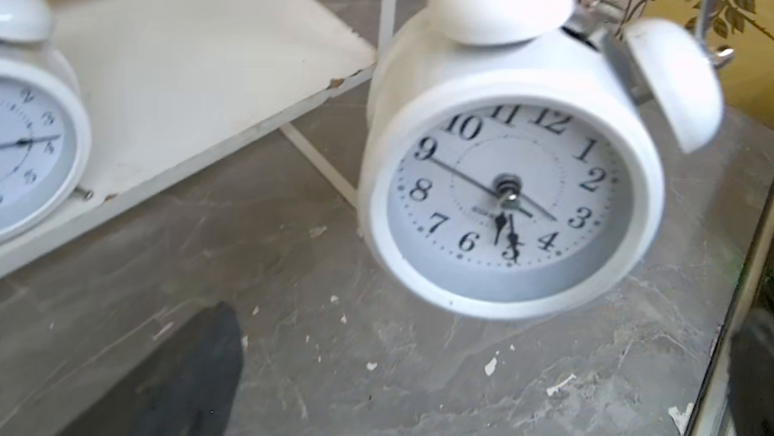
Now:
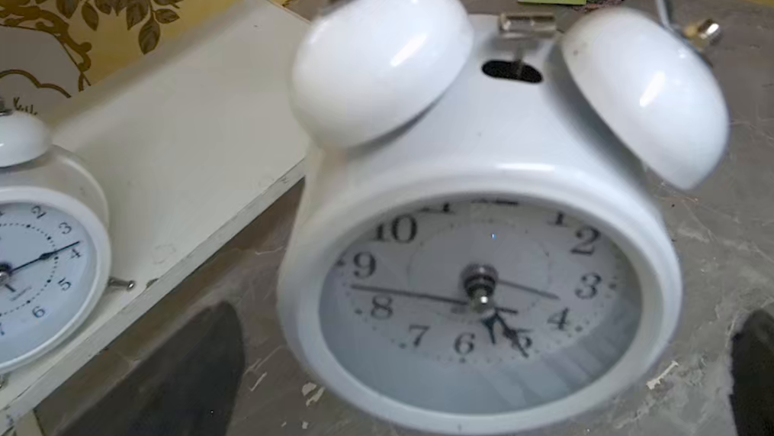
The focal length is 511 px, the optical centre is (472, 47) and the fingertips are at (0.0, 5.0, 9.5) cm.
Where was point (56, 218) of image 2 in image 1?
[43, 107]
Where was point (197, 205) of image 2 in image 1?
[165, 132]
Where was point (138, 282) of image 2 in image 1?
[96, 194]
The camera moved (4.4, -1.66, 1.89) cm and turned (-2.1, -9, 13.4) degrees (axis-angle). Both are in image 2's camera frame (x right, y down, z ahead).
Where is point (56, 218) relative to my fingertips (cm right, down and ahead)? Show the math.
Match in image 1: (43, 107)
Lens distortion: small
Without the rotation = (43, 107) rotated by (2.1, 9, -13.4) degrees = (186, 161)
Parallax in x = 186 - 56 = 130 px
Pixels from centre = 186 - 472 = -286 px
Depth = (focal length * move right - pixels from centre * move ahead) / parallax = (511 * 4.4 - (-286) * 1.89) / 130 = (2248.4 - (-540.54)) / 130 = 2788.94 / 130 = 21.5 cm
Right of the camera ~ -17.6 cm
Down from the camera ~ 6.8 cm
Offset = (right, down, depth) - fingertips = (-17.6, 6.8, 21.5) - (0.0, 5.0, 9.5) = (-17.6, 1.8, 12.0) cm
Would closing now pinch that exact spot? no
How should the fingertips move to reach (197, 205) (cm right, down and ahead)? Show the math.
Match in image 1: (165, 132)
Lens distortion: small
Without the rotation = (165, 132) rotated by (2.1, 9, -13.4) degrees = (290, 162)
Parallax in x = 290 - 197 = 93 px
Pixels from centre = 290 - 472 = -182 px
Depth = (focal length * move right - pixels from centre * move ahead) / parallax = (511 * 4.4 - (-182) * 1.89) / 93 = (2248.4 - (-343.98)) / 93 = 2592.38 / 93 = 27.9 cm
Right of the camera ~ -15.1 cm
Down from the camera ~ 8.0 cm
Offset = (right, down, depth) - fingertips = (-15.1, 8.0, 27.9) - (0.0, 5.0, 9.5) = (-15.1, 3.0, 18.4) cm
Would closing now pinch that exact spot? no
